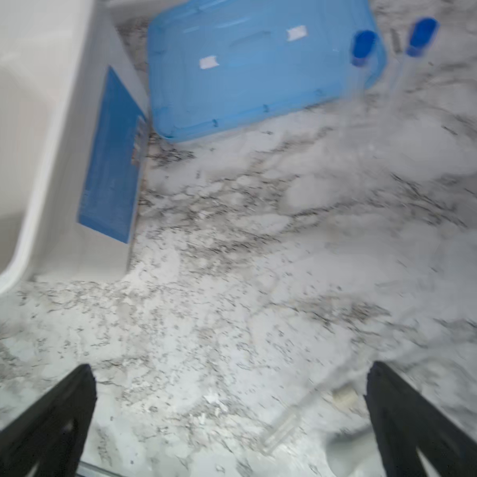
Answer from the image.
What left-right shift would put the TCP in line with the blue lid at (363,43), in centimeters?
=> Right: 10.4 centimeters.
What advance is still needed to bring the fingertips level with the blue lid at (363,43), in centimeters?
=> 17.1 centimeters.
As viewed from the wrist camera, by how much is the blue lid at (363,43) above or below the gripper's line, in centimeters?
=> Up: 11.3 centimeters.
